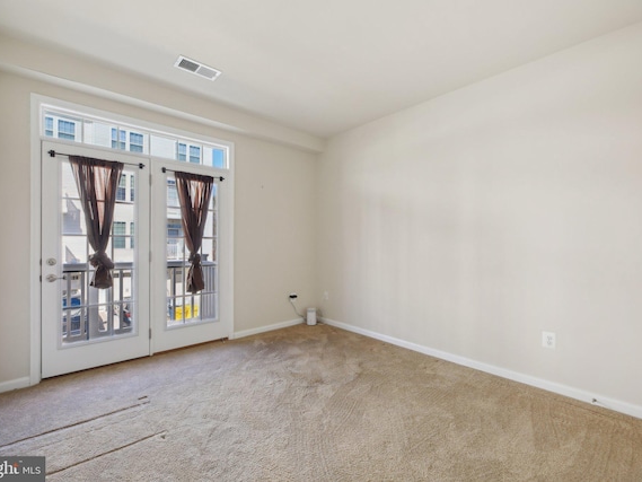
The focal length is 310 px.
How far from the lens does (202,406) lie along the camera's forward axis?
239 cm

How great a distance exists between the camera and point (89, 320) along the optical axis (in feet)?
10.1

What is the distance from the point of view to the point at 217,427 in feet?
7.01

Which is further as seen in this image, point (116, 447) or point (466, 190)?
point (466, 190)

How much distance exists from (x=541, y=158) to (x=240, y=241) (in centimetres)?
336

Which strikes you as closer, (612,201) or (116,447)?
(116,447)

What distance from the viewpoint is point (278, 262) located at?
450 centimetres

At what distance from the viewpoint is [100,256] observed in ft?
9.95

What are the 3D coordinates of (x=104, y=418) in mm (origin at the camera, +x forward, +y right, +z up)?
(2244, -1528, -1252)

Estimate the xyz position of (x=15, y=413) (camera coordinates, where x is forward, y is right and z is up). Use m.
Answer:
(2.29, -2.19, -1.24)

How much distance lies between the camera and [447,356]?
3.30m

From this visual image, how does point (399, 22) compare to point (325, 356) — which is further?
point (325, 356)

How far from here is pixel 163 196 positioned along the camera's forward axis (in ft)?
11.4

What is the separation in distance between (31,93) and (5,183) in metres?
0.81

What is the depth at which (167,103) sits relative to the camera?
3.29 m

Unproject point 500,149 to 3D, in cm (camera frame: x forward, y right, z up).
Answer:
(291, 170, 86)

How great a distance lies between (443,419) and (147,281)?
10.1ft

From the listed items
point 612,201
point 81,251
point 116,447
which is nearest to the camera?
point 116,447

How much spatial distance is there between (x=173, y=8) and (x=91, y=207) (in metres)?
1.90

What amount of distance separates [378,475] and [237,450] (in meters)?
0.84

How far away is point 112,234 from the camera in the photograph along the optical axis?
3156 mm

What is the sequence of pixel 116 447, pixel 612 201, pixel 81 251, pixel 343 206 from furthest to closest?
pixel 343 206 > pixel 81 251 > pixel 612 201 > pixel 116 447

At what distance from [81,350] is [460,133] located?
14.1 ft
